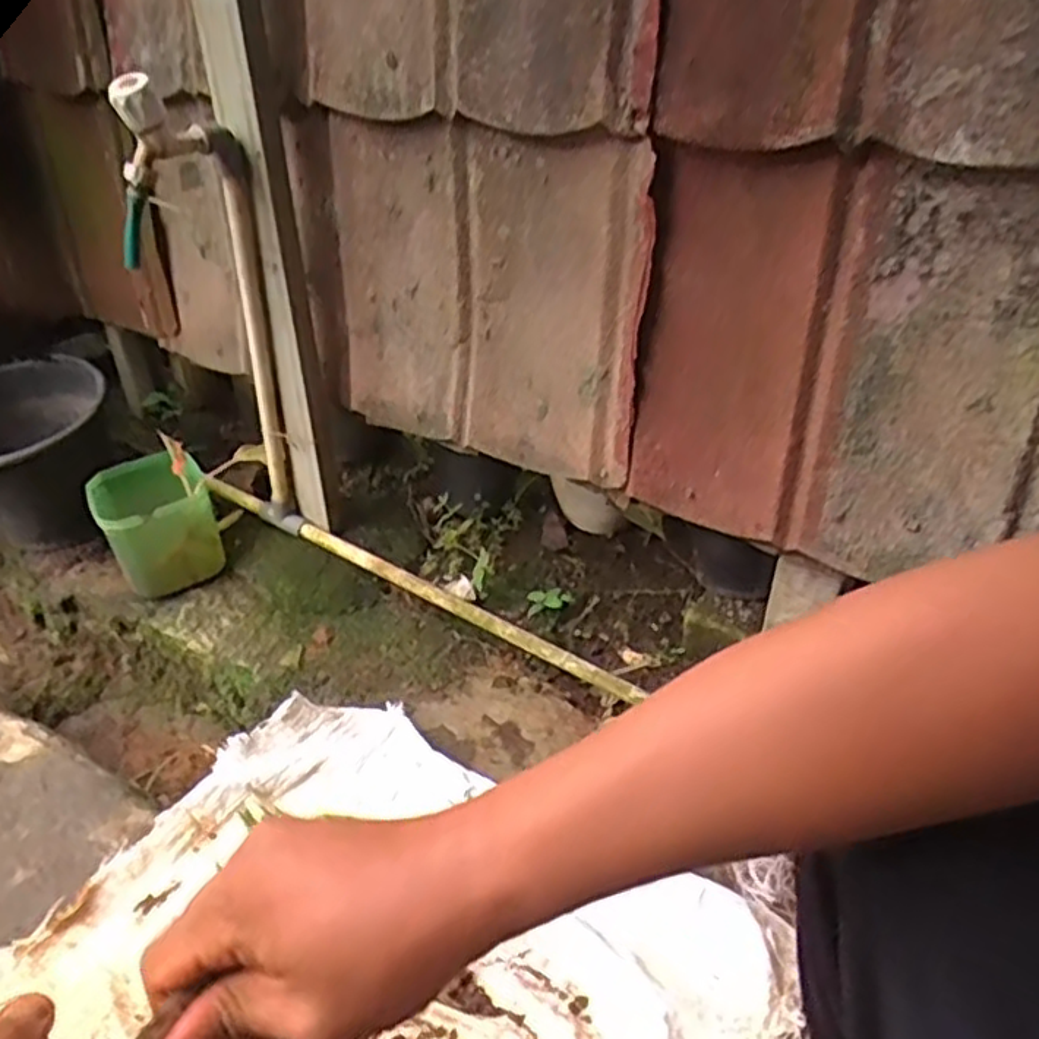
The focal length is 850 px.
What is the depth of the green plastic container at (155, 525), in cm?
129.3
